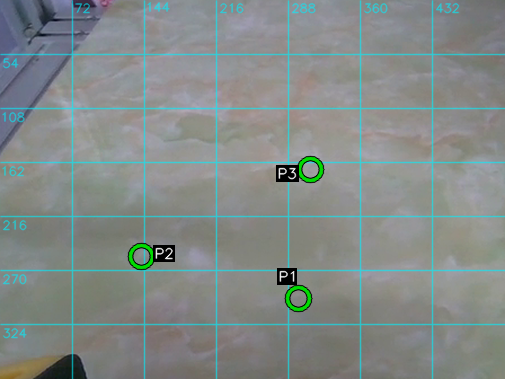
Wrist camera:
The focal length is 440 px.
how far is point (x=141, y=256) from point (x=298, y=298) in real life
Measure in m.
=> 0.076 m.
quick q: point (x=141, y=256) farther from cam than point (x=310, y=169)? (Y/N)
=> N.
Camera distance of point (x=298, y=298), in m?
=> 0.187 m.
